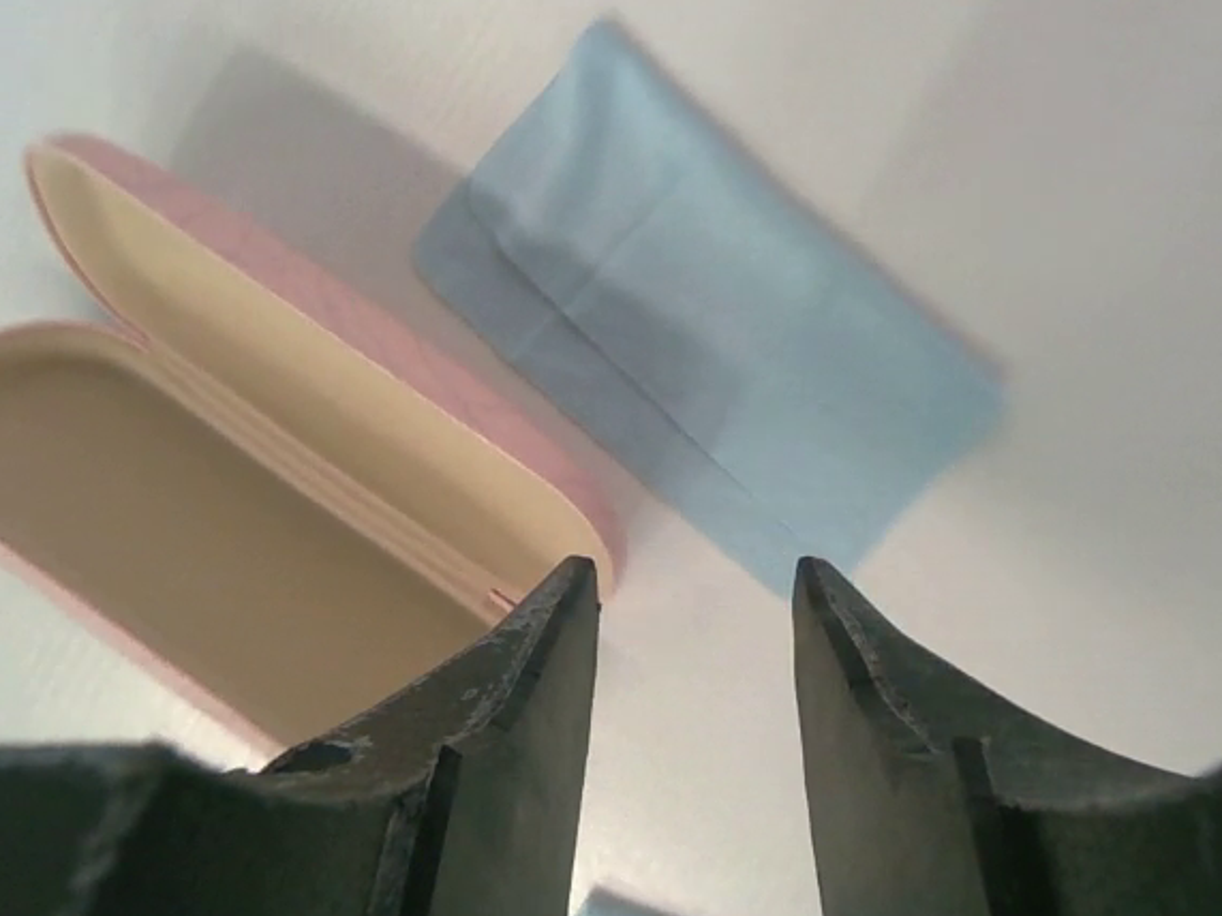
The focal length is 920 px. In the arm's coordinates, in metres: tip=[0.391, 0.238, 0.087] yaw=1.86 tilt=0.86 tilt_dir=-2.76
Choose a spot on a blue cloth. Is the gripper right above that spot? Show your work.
Blue cloth: pixel (662, 292)
Going straight down, the gripper lands at: (730, 528)
Error right in the picture ~ -0.017 m
Error up in the picture ~ 0.058 m
Picture right, in the arm's axes = (cos(yaw), sin(yaw)) = (cos(1.86), sin(1.86)) = (-0.285, 0.958)
Picture up, in the arm's axes = (-sin(yaw), cos(yaw)) = (-0.958, -0.285)
Move = error right * picture right + error up * picture up = -0.017 * (-0.285, 0.958) + 0.058 * (-0.958, -0.285) = (-0.051, -0.033) m
Goal = tip + move = (0.391, 0.238) + (-0.051, -0.033) = (0.340, 0.205) m
Length of the move = sqrt((-0.051)**2 + (-0.033)**2) = 0.061 m
Lined up (within 0.02 m)? 0.061 >= 0.02, so no
